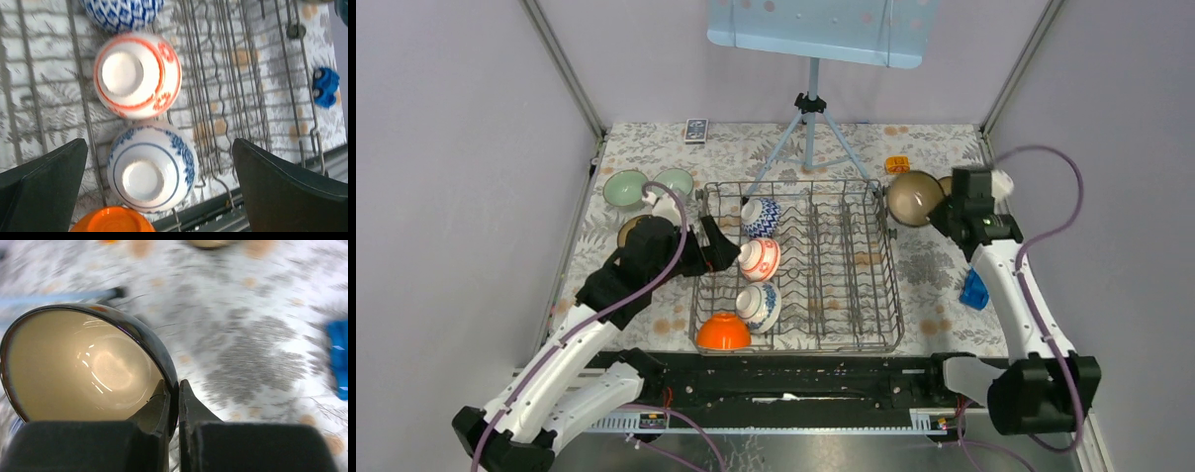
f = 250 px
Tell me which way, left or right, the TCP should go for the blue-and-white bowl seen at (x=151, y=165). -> left
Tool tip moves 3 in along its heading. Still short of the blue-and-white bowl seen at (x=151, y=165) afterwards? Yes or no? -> no
